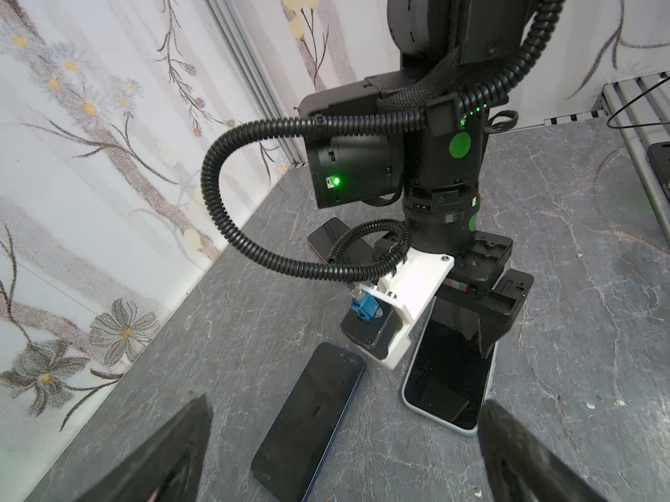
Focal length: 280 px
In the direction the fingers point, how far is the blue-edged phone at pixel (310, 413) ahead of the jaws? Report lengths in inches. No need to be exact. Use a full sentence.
The blue-edged phone at pixel (310, 413) lies ahead of the gripper tips, along the gripper axis, by 5in.
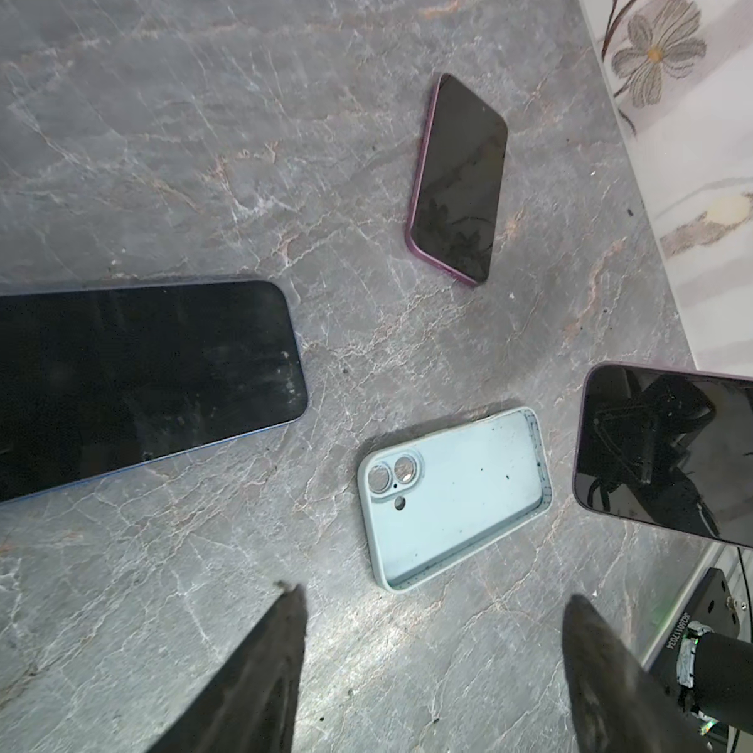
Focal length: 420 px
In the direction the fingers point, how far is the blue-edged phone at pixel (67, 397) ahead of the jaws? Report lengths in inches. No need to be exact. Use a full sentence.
The blue-edged phone at pixel (67, 397) lies ahead of the gripper tips, along the gripper axis, by 3in.
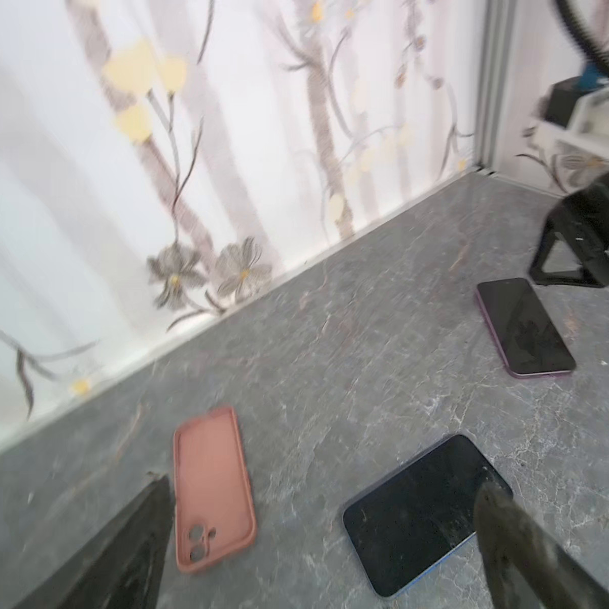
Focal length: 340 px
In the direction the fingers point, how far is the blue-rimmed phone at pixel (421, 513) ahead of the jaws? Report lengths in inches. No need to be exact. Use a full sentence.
The blue-rimmed phone at pixel (421, 513) lies ahead of the gripper tips, along the gripper axis, by 5in.
